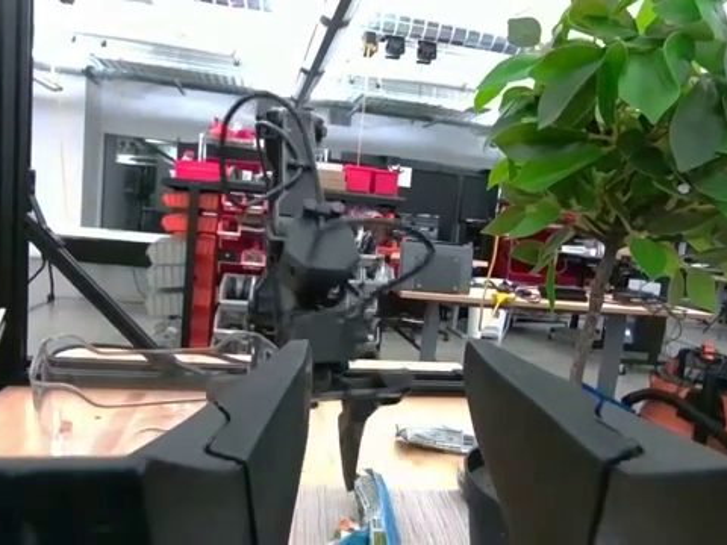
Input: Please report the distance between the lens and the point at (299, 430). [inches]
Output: 3.4 in
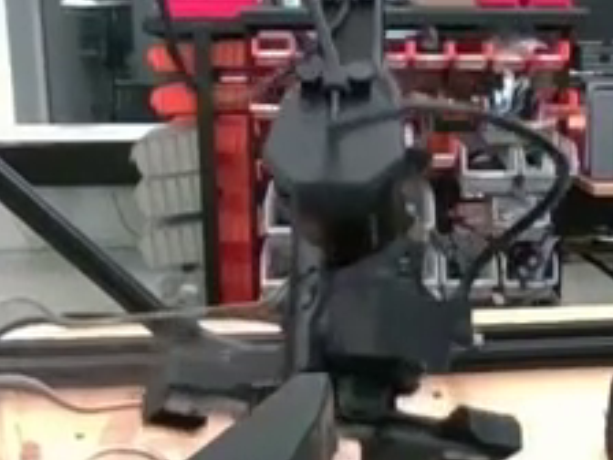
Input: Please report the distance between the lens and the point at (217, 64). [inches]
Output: 116.8 in
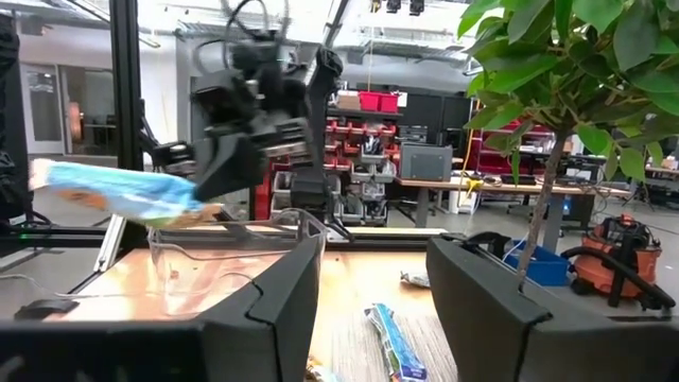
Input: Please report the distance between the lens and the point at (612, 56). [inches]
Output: 8.8 in
